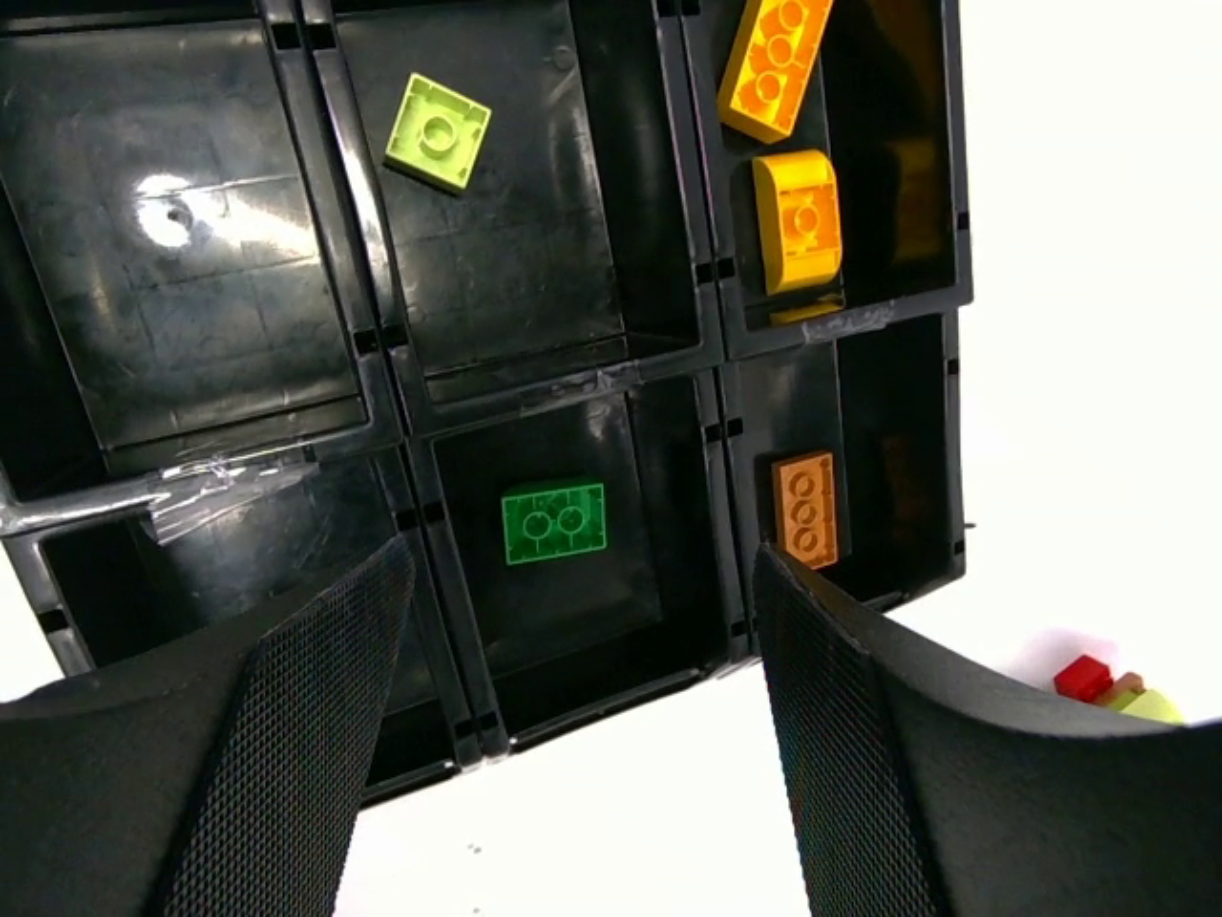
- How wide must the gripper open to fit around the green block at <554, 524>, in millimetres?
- Roughly 32 mm.
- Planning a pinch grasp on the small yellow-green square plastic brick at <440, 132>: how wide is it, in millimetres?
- Roughly 32 mm.
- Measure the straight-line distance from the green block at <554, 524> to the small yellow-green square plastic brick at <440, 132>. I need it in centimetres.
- Roughly 16.9 cm.
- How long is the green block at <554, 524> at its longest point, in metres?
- Roughly 0.046 m.
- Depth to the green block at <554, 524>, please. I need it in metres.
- Roughly 0.340 m.
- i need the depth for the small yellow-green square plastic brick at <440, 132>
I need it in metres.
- Roughly 0.286 m.
